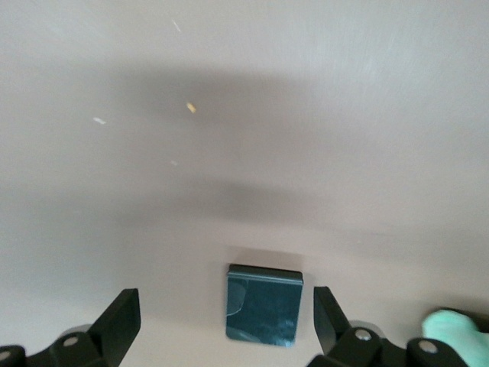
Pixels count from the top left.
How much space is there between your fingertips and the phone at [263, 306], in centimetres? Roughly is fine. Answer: 13
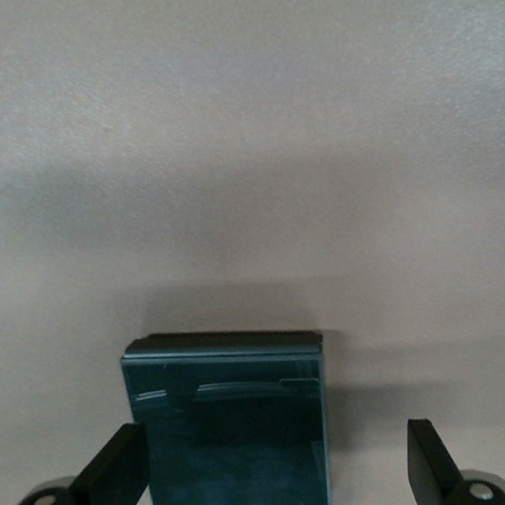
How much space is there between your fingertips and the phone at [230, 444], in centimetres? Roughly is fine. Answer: 2
